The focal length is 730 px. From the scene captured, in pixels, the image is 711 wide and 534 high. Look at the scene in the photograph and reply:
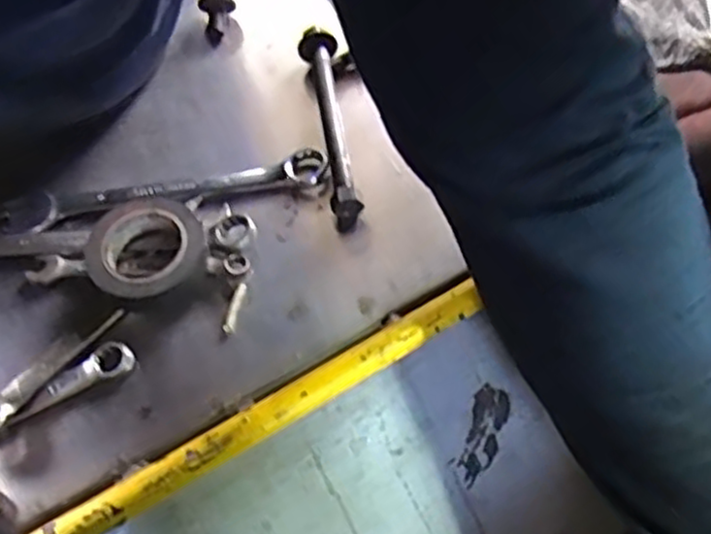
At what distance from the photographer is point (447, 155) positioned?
0.942ft

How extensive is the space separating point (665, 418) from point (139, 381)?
0.24 m

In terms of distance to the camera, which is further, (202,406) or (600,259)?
(202,406)

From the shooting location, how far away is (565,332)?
1.009 ft

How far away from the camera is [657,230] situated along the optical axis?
0.29 metres

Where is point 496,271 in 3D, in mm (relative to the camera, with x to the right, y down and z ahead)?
(62, 2, 318)

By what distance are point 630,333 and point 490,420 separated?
0.14 m

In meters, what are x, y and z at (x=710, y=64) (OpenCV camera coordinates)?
(0.202, -0.115, 0.413)

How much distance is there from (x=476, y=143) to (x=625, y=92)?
0.06 m

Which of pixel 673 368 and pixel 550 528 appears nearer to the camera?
pixel 673 368

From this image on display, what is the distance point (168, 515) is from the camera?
34.4cm

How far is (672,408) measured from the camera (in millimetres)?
304

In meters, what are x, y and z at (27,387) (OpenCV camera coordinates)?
(-0.154, 0.057, 0.341)

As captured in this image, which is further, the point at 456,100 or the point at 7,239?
the point at 7,239

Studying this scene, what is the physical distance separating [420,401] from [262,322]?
0.10 meters

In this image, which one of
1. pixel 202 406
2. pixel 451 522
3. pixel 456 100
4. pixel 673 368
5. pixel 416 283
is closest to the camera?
pixel 456 100

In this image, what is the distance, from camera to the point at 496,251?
1.009 ft

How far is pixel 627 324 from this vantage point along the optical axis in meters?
0.30

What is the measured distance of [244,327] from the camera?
1.201 feet

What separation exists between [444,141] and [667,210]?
0.09 m

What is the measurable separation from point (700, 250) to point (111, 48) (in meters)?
0.32

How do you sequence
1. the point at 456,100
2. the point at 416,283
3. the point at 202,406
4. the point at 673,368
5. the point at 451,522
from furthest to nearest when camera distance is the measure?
the point at 451,522
the point at 416,283
the point at 202,406
the point at 673,368
the point at 456,100

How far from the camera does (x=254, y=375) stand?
13.84 inches
